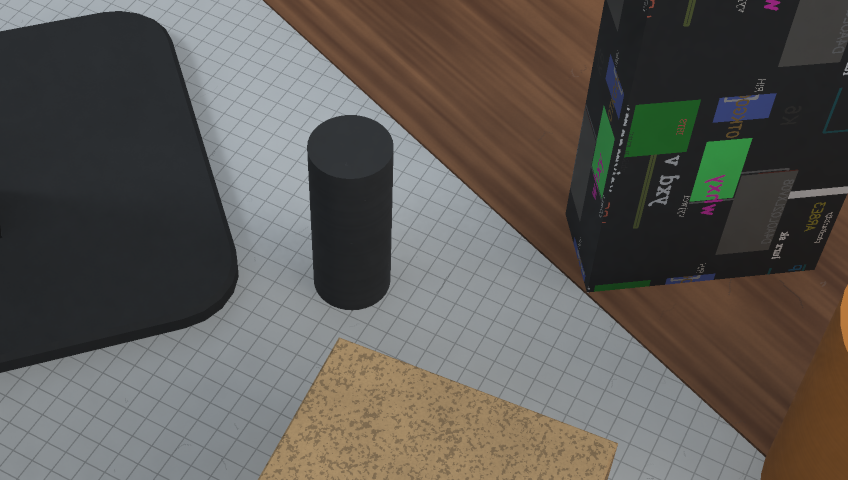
Do you know how wide the cylinder at (351, 210) is (centimetres)? No need to be exact.
3
